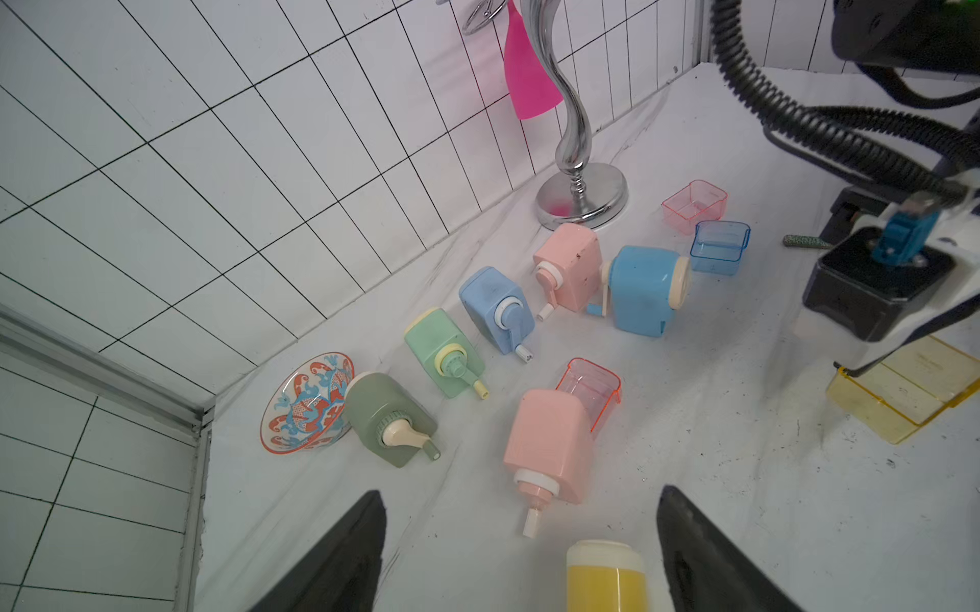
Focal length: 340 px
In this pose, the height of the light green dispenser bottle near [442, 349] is 8 cm.
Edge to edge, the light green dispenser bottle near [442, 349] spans 5 cm.
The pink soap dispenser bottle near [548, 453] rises 8 cm from the countertop.
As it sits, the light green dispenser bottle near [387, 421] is 8 cm tall.
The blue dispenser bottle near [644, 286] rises 8 cm from the countertop.
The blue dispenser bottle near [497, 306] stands 8 cm high.
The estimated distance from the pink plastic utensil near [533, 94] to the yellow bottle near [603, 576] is 52 cm.
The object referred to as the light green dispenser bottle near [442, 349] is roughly 9 cm long.
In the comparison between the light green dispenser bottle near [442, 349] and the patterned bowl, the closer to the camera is the light green dispenser bottle.
